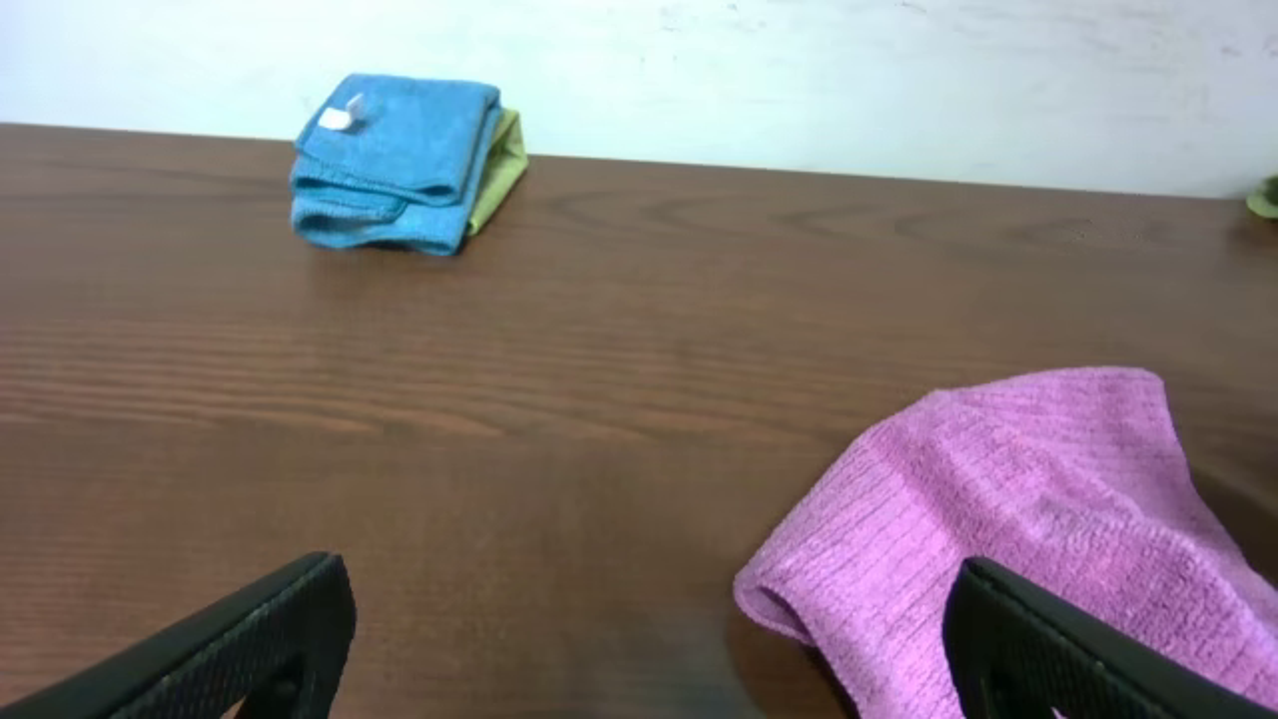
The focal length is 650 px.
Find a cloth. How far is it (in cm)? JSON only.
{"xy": [388, 172], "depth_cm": 43.4}
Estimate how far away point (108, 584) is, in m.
0.25
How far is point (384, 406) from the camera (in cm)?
33.7
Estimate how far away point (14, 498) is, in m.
0.28
